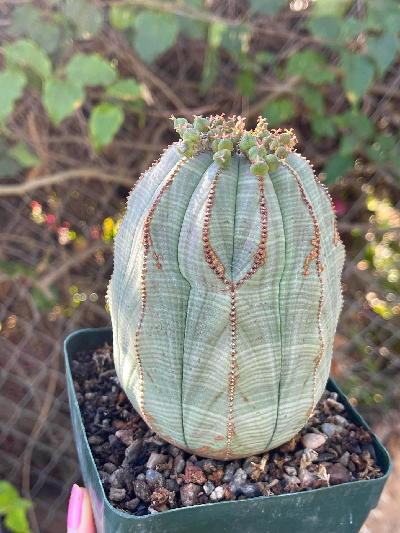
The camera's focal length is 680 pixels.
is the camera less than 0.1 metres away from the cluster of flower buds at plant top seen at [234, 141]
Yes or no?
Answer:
No
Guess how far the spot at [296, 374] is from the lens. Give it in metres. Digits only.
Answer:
0.199
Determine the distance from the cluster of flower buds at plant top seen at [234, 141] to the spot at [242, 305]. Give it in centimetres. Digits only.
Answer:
4.8
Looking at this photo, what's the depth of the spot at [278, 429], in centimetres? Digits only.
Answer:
20.7
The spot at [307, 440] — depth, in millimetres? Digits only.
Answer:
228
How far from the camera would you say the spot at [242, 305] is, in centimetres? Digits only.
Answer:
18.6
